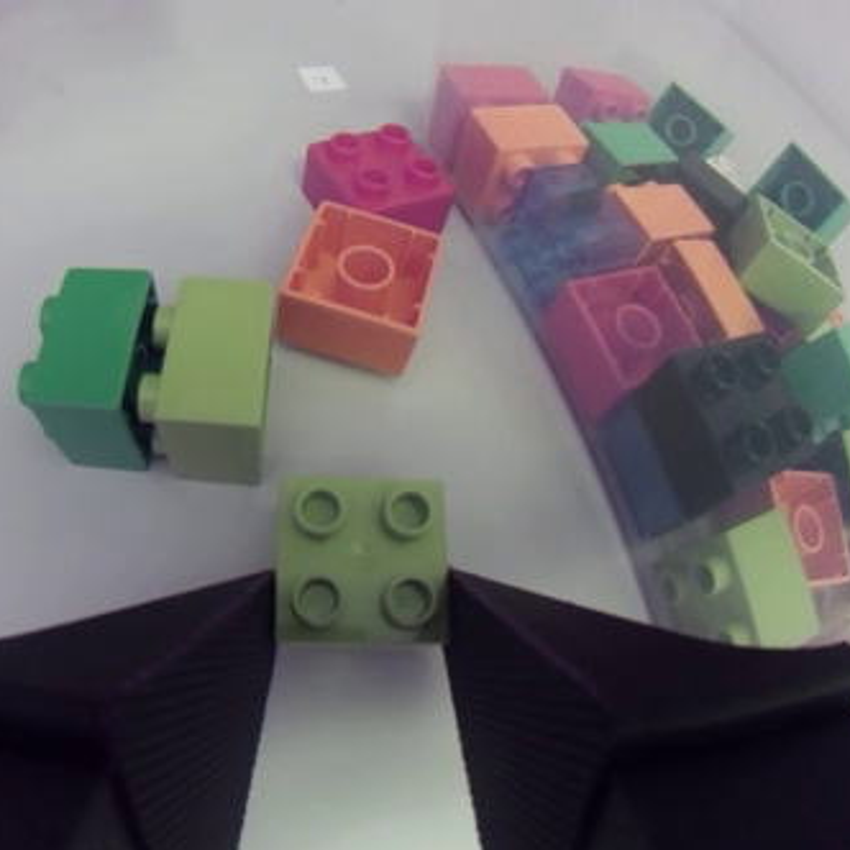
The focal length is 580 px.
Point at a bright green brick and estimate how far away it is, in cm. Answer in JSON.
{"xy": [359, 526], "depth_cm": 10.5}
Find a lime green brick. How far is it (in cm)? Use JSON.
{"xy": [782, 254], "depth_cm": 6.8}
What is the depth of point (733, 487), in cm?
9.2
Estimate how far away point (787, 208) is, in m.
0.064
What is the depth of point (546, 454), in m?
0.143
